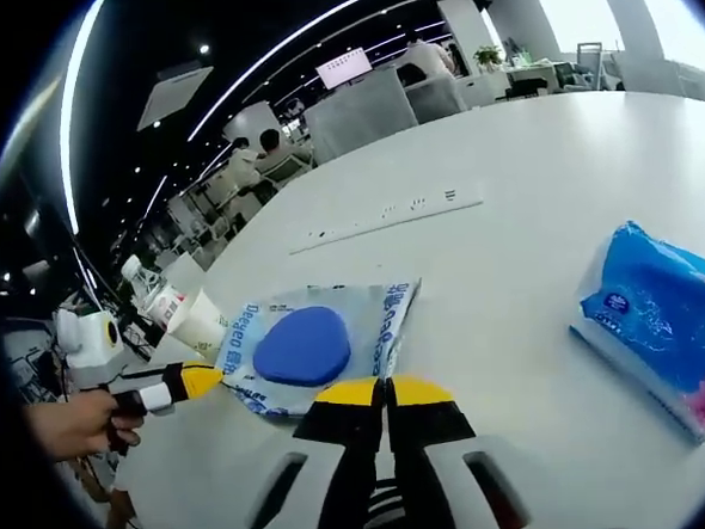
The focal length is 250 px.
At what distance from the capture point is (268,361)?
222mm

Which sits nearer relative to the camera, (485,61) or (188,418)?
(188,418)

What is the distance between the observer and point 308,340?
0.706 ft

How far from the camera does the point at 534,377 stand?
4.27 inches

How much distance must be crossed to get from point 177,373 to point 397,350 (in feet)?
0.693

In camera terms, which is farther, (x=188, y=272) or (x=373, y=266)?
(x=188, y=272)

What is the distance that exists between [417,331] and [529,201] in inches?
7.43

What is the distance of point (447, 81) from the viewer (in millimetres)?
1200

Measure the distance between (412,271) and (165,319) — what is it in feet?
1.033

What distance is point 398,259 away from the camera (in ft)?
0.858

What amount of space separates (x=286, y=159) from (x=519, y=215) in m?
2.799

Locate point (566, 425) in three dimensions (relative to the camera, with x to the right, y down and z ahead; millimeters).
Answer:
(110, 87, 76)

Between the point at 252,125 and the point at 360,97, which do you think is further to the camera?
the point at 252,125

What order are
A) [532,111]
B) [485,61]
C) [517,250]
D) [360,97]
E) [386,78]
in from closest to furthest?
[517,250] → [532,111] → [386,78] → [360,97] → [485,61]

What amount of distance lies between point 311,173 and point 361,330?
89.1 centimetres

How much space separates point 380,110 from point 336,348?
38.60 inches

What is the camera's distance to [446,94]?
1260 mm

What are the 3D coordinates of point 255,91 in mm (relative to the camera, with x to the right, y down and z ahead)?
(-2350, -3931, 4503)

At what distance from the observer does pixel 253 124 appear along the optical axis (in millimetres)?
4897

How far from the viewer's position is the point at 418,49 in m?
1.804

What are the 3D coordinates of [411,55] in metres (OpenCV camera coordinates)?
(0.525, -2.118, 1.856)

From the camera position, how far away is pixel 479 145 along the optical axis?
39.8 cm

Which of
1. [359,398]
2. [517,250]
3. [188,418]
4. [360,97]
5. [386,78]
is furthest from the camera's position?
[360,97]
